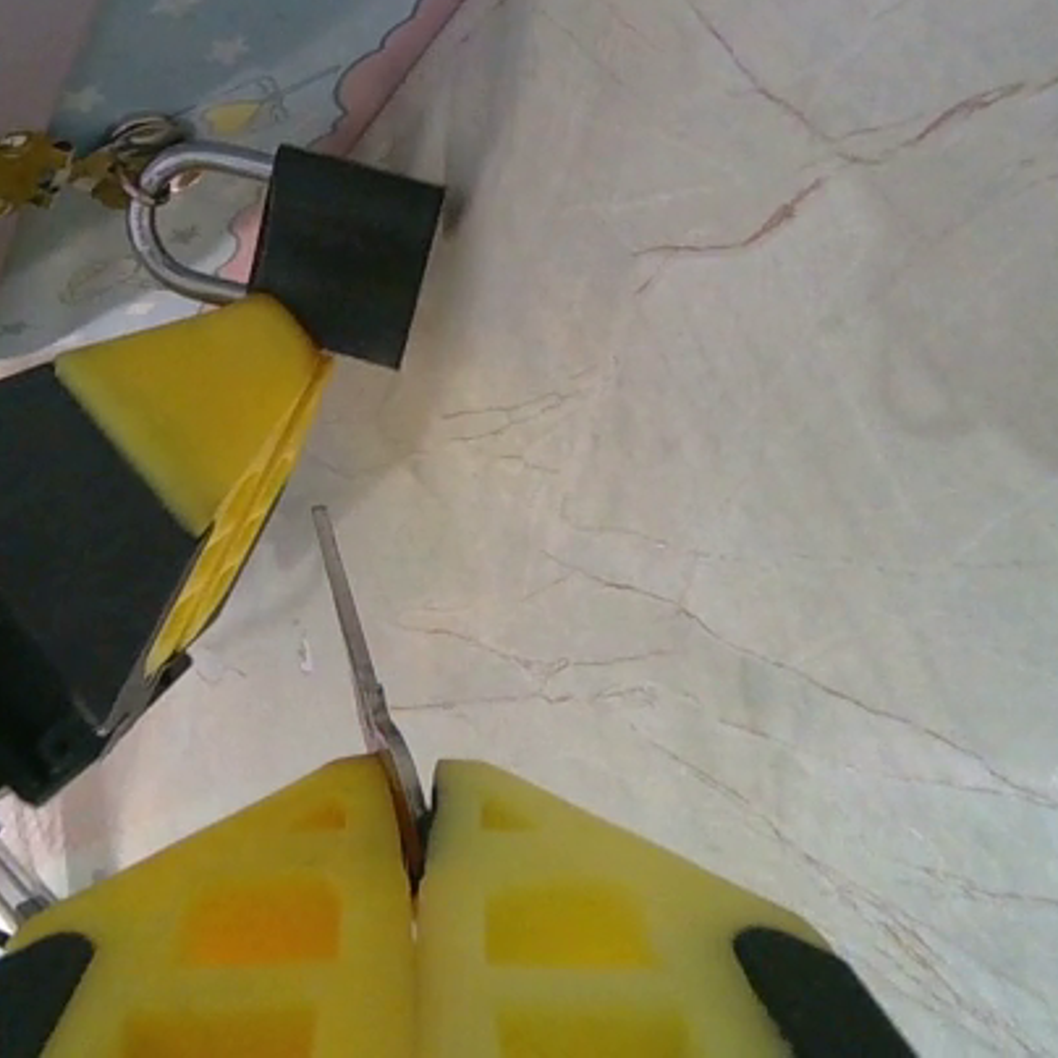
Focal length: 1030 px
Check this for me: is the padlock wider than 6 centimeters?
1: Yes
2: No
2

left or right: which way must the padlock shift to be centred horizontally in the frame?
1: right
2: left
1

